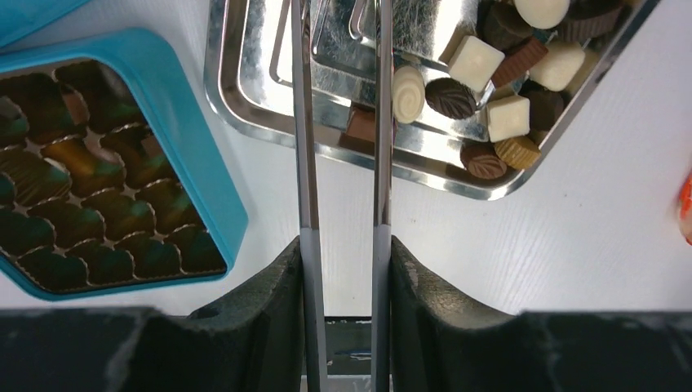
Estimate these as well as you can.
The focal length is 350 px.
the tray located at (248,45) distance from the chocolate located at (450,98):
14.1 cm.
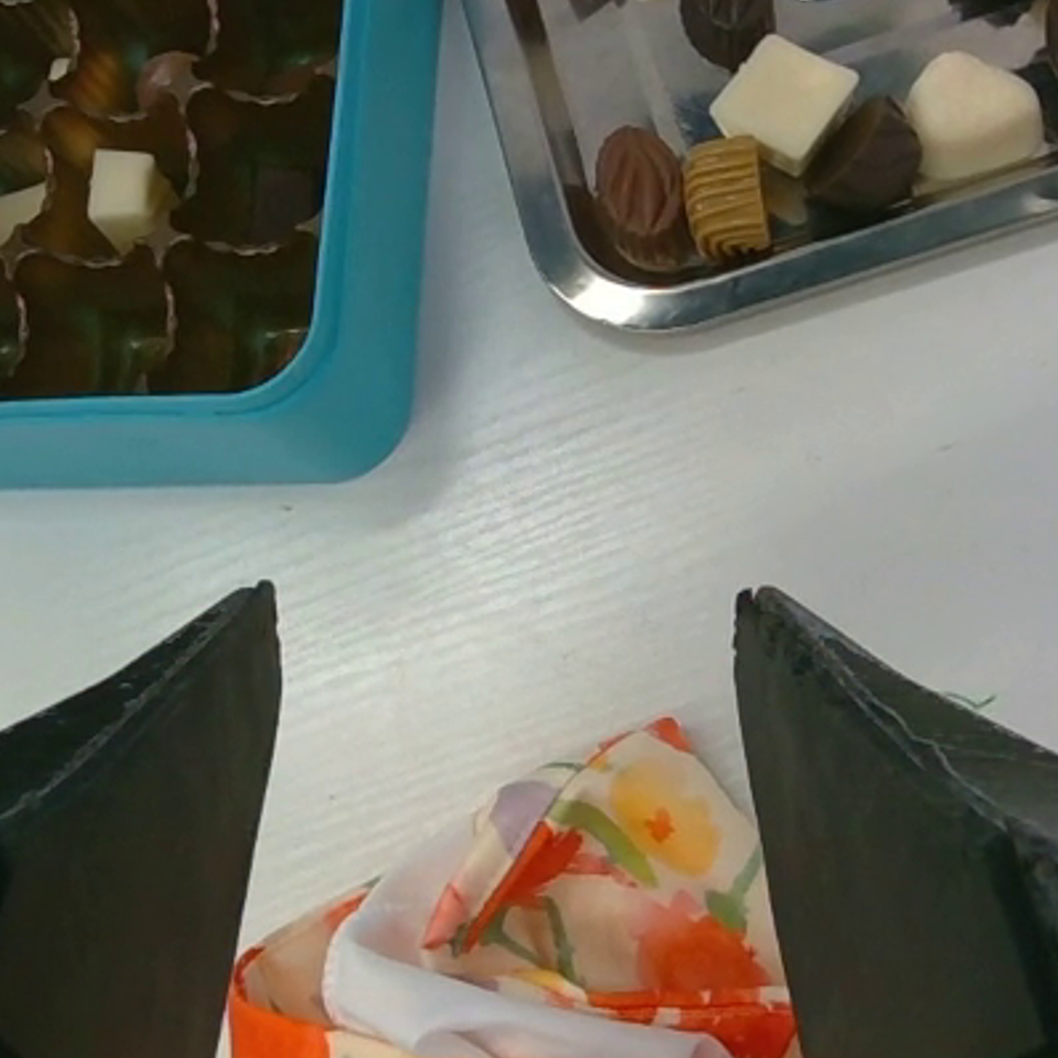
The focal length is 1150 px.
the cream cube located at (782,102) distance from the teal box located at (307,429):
14.3 cm.
